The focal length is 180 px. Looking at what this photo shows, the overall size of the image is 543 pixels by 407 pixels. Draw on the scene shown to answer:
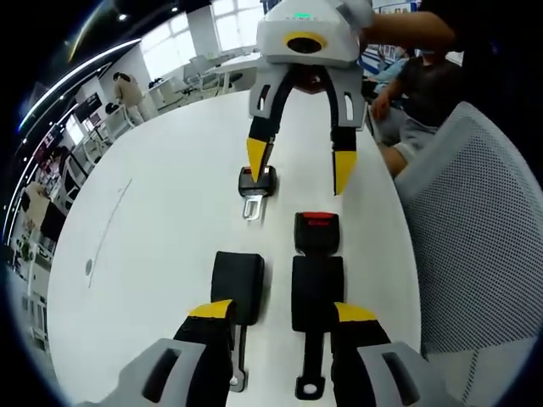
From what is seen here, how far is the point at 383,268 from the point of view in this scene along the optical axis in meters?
0.185

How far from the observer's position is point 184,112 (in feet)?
1.698

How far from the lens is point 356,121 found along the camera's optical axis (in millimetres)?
140

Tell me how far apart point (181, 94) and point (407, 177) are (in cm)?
406.2

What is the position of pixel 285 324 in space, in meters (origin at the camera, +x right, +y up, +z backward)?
(0.006, -0.115, -0.167)

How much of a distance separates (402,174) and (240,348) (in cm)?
33.4

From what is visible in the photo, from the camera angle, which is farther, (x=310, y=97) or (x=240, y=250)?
(x=310, y=97)

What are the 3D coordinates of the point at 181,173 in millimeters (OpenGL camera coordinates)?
(-196, 86, -311)

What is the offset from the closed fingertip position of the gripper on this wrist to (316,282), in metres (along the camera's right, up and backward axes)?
(0.032, -0.004, -0.043)

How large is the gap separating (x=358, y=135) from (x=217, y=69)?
190.6 cm

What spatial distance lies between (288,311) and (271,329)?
0.028 meters

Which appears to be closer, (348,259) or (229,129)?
(348,259)

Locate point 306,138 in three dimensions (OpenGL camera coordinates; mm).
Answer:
(52, 151, -322)

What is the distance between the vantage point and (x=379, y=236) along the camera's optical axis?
20.7cm

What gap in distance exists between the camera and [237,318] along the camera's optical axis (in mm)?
156

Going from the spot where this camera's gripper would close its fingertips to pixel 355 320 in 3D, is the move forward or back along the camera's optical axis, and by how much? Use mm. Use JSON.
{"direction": "back", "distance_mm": 36}

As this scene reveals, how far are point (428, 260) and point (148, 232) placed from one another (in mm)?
442

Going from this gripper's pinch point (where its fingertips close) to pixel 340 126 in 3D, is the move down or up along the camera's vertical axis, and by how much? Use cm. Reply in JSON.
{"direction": "up", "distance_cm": 14.3}

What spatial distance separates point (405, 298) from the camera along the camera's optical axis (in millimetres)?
161

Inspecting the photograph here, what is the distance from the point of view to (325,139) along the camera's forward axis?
0.316m

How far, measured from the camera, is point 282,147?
1.024 feet

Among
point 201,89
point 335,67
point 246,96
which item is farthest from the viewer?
point 201,89

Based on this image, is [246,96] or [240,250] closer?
[240,250]

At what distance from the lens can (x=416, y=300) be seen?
0.156 m

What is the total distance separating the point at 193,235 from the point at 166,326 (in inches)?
5.39

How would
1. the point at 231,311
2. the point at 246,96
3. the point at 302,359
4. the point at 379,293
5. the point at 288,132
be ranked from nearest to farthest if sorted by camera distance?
1. the point at 231,311
2. the point at 302,359
3. the point at 379,293
4. the point at 288,132
5. the point at 246,96

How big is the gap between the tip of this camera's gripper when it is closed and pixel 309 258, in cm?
6.4
